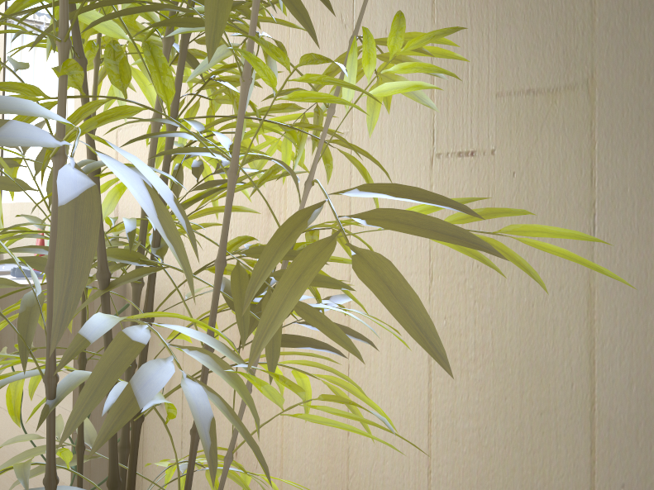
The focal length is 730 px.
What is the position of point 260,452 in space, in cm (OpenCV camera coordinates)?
(-5, 15, 55)

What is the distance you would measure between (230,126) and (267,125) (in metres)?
0.04

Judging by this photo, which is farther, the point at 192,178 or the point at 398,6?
the point at 192,178

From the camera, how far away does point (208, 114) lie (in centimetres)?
87

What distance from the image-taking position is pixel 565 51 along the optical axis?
0.95 meters

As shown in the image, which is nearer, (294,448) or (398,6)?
(398,6)

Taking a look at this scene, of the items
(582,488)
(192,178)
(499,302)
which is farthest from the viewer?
(192,178)

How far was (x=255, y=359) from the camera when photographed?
0.46 meters

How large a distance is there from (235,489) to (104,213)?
92 cm

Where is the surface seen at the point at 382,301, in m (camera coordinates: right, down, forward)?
(0.03, 0.03, 0.46)

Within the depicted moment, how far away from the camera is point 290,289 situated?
0.48 metres

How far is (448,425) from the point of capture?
1.11m

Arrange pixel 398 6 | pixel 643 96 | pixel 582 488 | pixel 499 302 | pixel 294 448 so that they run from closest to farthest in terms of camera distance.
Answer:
1. pixel 643 96
2. pixel 582 488
3. pixel 499 302
4. pixel 398 6
5. pixel 294 448

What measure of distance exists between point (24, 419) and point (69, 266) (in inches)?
75.6

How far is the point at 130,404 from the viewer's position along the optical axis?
1.53 feet

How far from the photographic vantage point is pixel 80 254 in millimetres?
345

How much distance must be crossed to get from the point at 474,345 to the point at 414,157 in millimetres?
303

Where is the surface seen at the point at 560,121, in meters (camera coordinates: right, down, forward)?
(0.31, -0.16, 0.96)

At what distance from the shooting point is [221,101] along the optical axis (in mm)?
864

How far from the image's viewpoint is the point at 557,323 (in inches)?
38.2

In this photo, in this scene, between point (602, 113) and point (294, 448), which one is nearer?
point (602, 113)

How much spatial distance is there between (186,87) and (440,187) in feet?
2.60

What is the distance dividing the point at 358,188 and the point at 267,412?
0.97m
